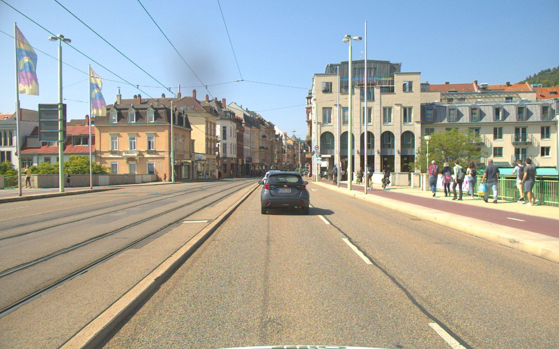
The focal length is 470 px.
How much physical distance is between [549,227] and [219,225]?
27.1 feet

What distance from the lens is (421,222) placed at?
572 inches

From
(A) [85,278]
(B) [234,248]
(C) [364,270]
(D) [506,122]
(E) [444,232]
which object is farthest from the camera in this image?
(D) [506,122]

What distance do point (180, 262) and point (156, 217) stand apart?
774cm

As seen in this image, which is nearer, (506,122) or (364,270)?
(364,270)

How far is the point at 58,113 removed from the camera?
112ft

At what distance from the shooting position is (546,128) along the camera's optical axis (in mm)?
68460

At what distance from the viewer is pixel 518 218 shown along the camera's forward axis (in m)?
13.3

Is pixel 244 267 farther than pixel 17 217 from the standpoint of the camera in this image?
No

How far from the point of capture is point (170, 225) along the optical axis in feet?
42.2

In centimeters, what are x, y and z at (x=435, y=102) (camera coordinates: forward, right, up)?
(7187, 2308, 1007)

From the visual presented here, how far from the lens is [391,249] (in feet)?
30.9

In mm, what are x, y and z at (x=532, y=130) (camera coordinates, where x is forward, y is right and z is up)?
(65580, 34616, 5477)

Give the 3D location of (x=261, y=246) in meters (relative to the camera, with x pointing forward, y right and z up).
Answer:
(9.55, -0.46, -1.45)

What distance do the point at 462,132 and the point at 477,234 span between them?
5392cm

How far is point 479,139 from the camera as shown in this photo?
57.3m

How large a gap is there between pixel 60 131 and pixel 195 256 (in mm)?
29675

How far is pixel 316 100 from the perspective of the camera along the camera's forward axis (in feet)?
220

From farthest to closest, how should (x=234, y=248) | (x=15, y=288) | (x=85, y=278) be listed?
(x=234, y=248), (x=85, y=278), (x=15, y=288)

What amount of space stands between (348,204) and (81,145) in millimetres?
59956

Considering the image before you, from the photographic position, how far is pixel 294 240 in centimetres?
1052

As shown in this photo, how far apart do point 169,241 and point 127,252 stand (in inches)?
51.1

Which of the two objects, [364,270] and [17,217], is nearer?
[364,270]
